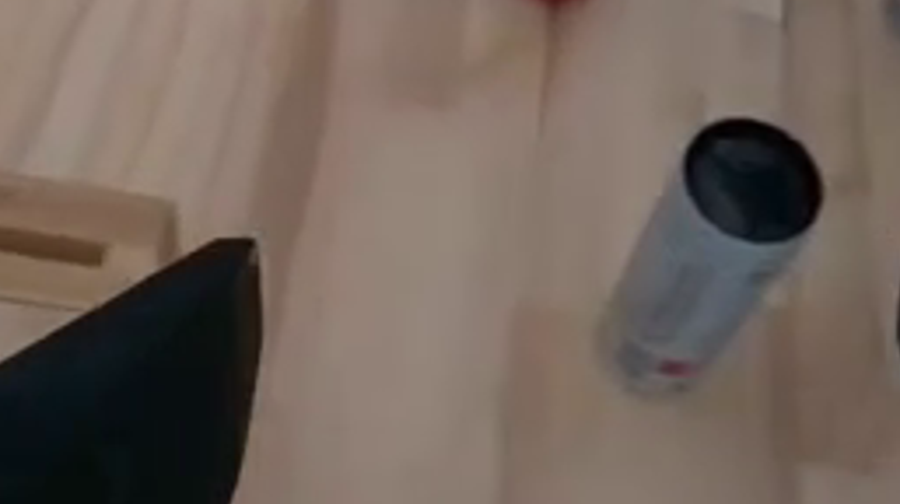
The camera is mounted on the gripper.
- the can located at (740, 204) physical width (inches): 2.0
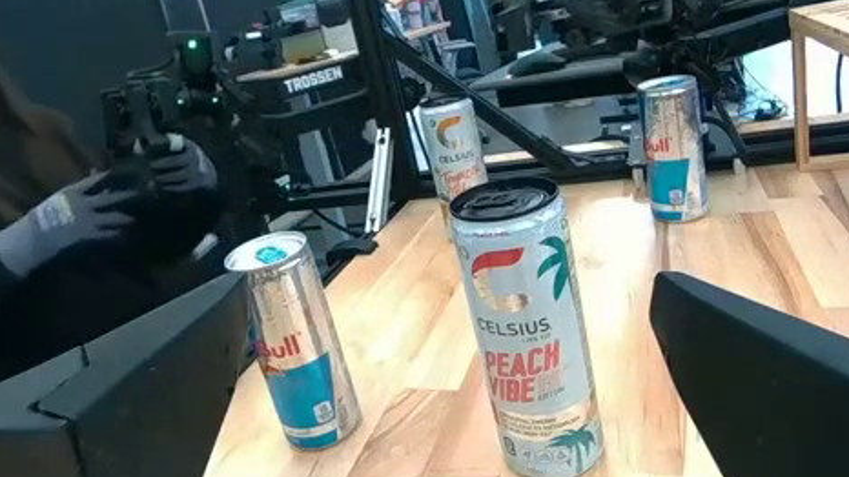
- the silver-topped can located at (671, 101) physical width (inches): 2.0
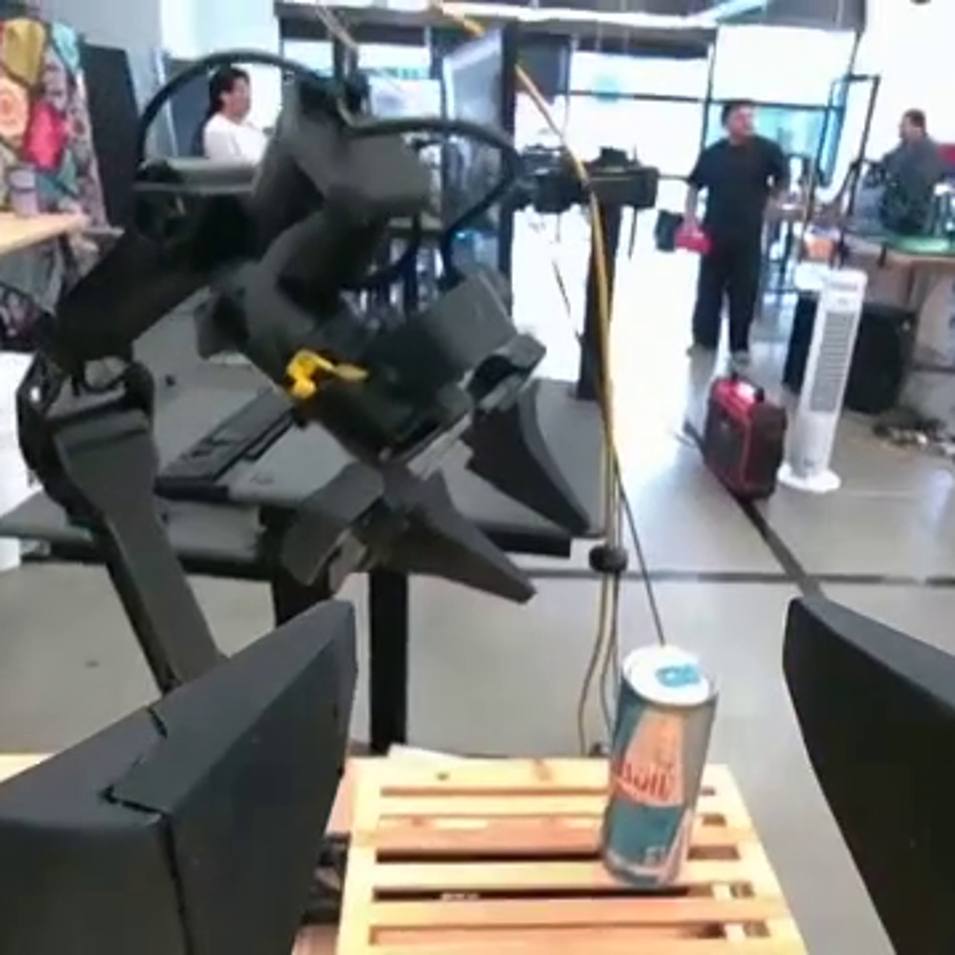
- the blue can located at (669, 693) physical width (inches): 2.0
